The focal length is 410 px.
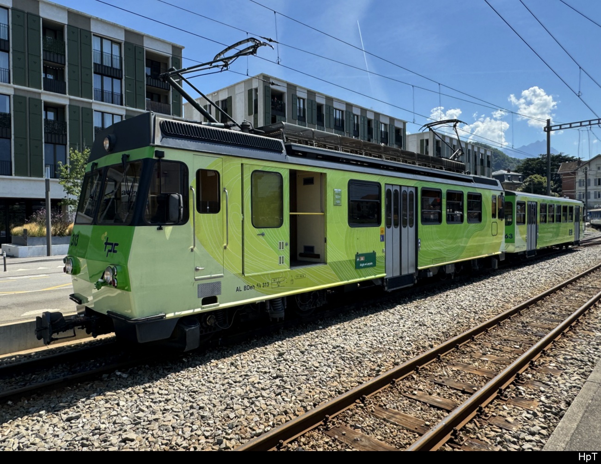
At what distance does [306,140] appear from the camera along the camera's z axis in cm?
805

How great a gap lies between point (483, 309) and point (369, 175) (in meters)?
3.91

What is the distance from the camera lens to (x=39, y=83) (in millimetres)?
27016

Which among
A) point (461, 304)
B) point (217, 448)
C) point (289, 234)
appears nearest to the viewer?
point (217, 448)

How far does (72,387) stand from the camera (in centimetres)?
509

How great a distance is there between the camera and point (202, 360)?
19.7ft

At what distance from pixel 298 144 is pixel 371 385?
14.3 feet

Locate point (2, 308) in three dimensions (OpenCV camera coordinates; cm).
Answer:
(-639, 165, 880)

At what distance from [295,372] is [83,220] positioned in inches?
156

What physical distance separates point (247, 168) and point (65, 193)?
25887mm

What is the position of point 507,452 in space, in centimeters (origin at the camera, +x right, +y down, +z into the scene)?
(185, 197, 366)

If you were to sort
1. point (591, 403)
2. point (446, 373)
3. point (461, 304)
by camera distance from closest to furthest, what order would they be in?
point (591, 403), point (446, 373), point (461, 304)

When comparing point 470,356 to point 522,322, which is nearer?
point 470,356

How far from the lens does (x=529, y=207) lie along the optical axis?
1778cm

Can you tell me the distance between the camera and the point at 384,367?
18.6ft

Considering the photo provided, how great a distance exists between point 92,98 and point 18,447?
3053 cm

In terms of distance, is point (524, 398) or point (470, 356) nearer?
point (524, 398)

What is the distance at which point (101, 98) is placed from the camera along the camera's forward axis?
98.4 ft

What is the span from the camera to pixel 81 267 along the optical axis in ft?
20.4

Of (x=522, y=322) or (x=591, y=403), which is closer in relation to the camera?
(x=591, y=403)

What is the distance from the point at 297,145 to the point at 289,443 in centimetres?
495

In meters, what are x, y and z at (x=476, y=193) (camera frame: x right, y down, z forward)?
(5.62, -1.24, 13.07)

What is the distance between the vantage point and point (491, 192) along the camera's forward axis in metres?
14.0
